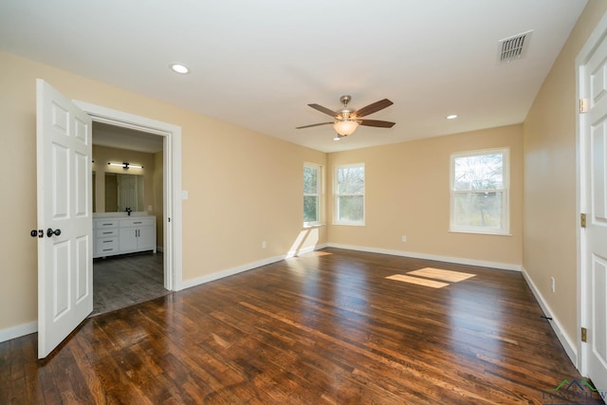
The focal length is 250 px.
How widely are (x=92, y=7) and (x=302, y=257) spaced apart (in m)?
4.67

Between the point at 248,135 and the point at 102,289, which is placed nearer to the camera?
the point at 102,289

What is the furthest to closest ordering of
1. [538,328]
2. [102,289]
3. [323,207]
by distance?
[323,207], [102,289], [538,328]

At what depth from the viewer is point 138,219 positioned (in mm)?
5711

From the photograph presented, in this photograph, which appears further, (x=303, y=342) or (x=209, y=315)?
(x=209, y=315)

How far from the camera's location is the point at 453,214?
4.84 meters

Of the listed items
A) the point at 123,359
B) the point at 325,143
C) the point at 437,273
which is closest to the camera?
the point at 123,359

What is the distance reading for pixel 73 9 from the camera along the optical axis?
66.7 inches

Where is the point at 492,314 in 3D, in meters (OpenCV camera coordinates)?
(1.98, 1.17, 2.62)

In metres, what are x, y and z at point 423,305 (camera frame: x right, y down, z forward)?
(1.36, 1.17, 2.85)

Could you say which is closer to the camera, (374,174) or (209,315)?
(209,315)

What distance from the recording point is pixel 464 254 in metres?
4.72

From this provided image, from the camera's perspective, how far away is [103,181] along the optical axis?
5.59 meters

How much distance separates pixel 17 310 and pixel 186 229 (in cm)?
167

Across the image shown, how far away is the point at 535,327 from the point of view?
2.33 metres

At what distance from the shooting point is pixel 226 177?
4.04m

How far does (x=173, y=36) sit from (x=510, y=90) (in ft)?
11.6

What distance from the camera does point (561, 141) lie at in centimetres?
214

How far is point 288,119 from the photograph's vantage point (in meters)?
3.84

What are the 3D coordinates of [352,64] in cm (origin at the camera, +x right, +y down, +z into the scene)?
(45, -129, 233)

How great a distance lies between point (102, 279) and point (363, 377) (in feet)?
13.5

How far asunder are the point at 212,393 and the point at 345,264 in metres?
3.46

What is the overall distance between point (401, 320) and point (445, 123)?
3.24m
